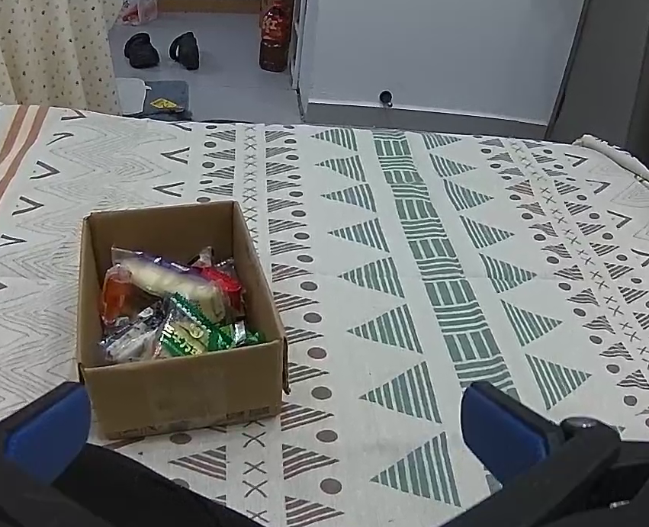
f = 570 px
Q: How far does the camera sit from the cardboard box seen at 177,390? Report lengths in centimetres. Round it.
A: 41
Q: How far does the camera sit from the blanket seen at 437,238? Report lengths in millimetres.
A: 730
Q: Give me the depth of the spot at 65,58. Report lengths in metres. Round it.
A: 0.95
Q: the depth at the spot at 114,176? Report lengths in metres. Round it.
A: 0.76
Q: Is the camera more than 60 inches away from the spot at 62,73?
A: No
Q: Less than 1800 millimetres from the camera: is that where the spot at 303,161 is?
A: Yes
